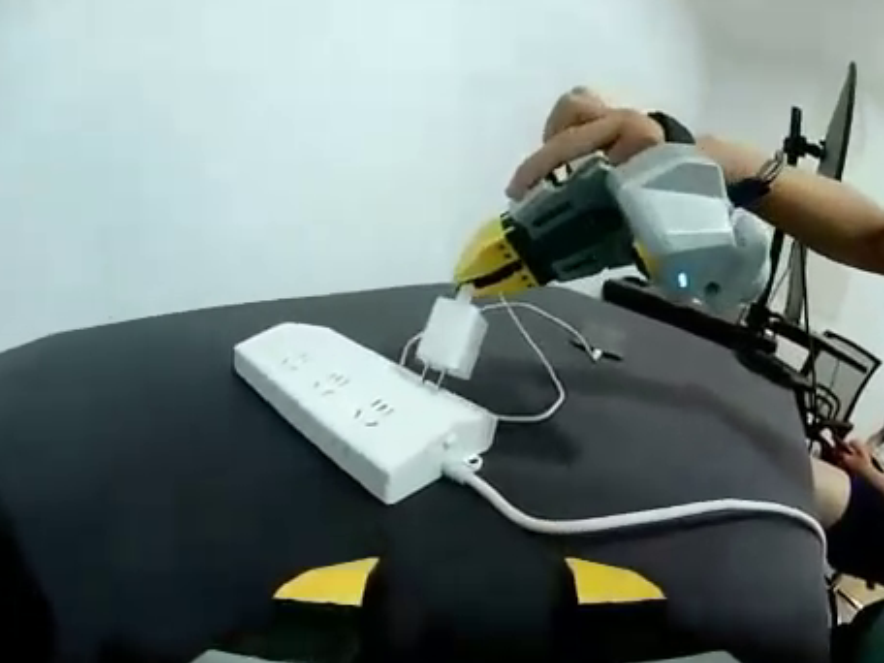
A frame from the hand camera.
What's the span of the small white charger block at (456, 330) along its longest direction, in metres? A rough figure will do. The longest visible dimension of the small white charger block at (456, 330) is 0.06 metres.
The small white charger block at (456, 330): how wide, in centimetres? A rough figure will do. The physical width of the small white charger block at (456, 330) comes out to 4 centimetres.
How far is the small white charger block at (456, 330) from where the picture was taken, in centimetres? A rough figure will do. Looking through the camera, the small white charger block at (456, 330) is about 28 centimetres away.
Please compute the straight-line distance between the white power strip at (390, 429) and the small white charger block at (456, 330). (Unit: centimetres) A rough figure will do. The real-world distance between the white power strip at (390, 429) and the small white charger block at (456, 330) is approximately 8 centimetres.
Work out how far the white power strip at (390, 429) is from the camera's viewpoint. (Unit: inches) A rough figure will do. The camera sees the white power strip at (390, 429) at a depth of 9 inches.
